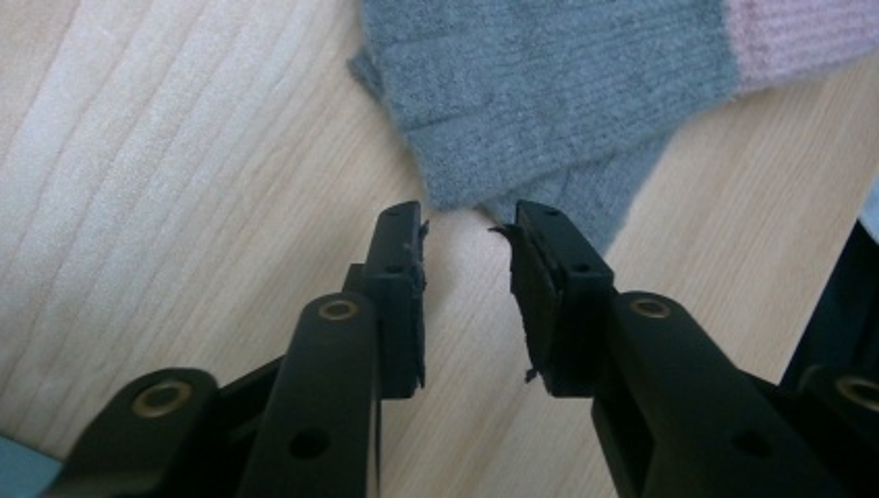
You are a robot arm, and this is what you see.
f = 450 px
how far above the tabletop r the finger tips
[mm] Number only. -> 24
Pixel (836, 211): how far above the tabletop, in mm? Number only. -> 0
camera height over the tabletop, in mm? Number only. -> 131
